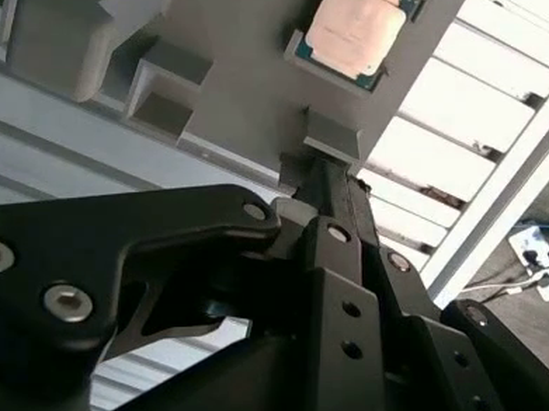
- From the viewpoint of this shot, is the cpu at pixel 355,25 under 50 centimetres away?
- Yes
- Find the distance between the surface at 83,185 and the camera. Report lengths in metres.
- Its depth is about 0.377 metres.
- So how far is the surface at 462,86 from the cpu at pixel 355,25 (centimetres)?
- It comes to 7.9 centimetres.
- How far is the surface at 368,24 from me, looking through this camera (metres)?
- That's 0.289 metres.
